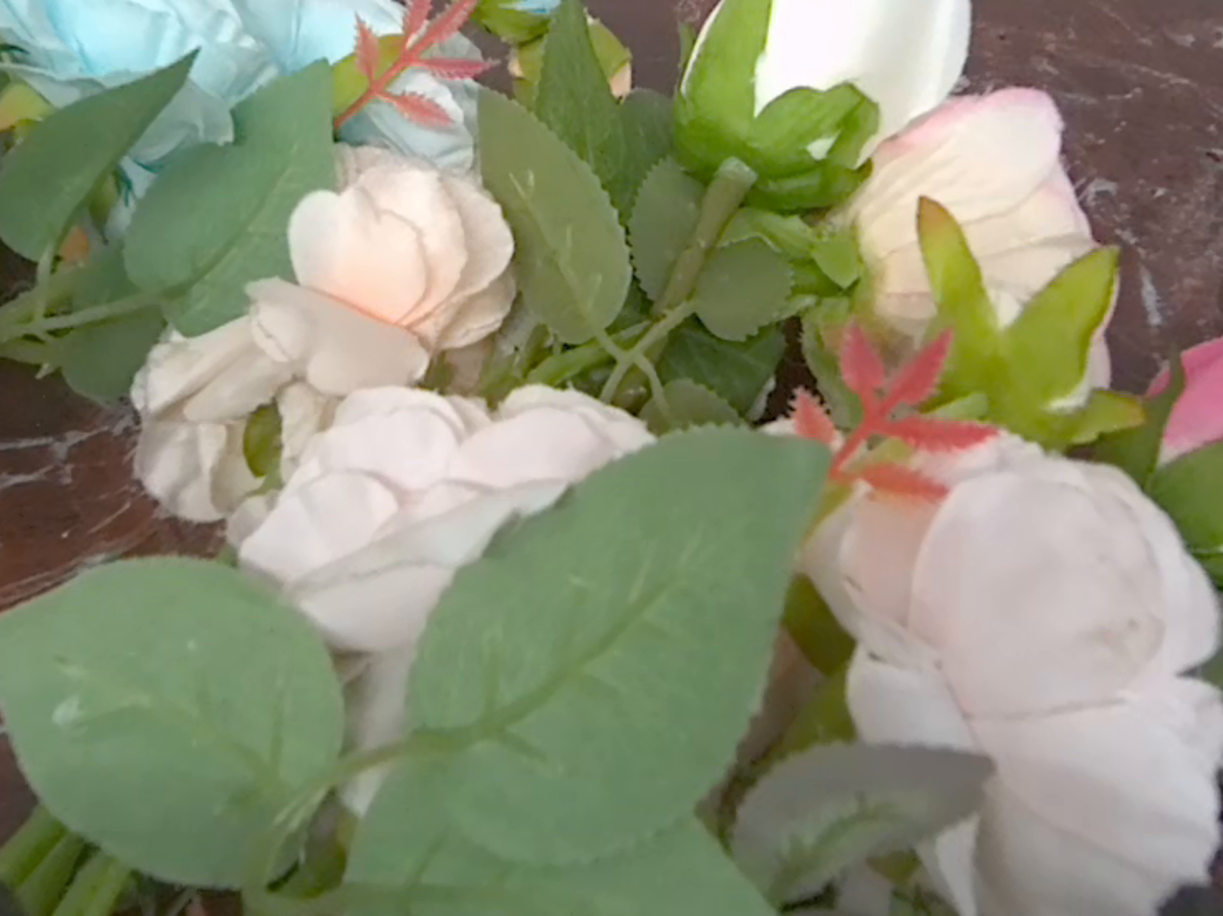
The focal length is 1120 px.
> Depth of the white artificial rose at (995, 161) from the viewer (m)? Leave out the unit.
0.225
